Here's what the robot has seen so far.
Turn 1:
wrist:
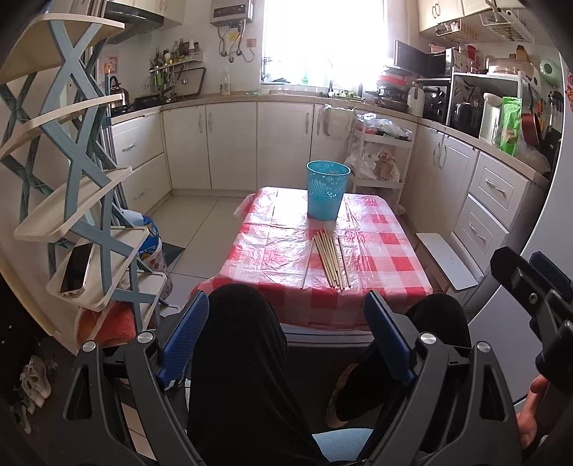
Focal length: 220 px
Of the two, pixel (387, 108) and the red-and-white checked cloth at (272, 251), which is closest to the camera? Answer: red-and-white checked cloth at (272, 251)
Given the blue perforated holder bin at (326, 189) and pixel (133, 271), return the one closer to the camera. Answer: pixel (133, 271)
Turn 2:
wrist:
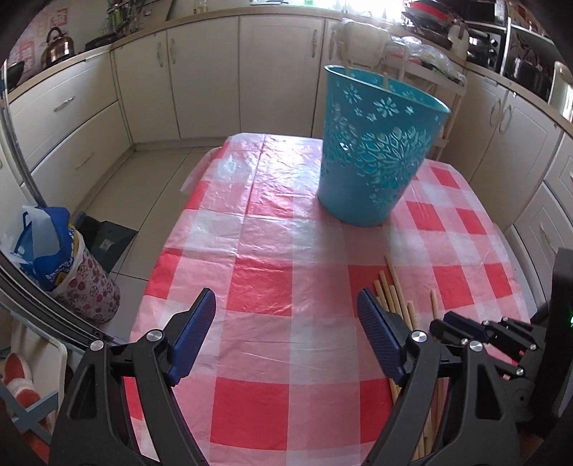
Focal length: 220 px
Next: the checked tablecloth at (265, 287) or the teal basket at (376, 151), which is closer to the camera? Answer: teal basket
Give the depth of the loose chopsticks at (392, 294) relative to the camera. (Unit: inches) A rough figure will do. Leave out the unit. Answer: 8
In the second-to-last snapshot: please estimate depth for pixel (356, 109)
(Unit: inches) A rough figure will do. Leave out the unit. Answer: 47
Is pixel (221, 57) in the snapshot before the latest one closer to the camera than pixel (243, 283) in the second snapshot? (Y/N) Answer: N
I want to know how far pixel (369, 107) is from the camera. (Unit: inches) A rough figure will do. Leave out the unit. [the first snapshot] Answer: 47
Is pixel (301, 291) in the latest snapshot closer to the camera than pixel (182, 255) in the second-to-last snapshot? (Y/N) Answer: Y
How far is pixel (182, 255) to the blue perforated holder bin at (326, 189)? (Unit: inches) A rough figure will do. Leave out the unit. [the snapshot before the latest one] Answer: 35
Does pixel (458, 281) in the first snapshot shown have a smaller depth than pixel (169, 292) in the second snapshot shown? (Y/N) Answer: N
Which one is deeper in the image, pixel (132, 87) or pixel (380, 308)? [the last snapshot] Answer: pixel (132, 87)
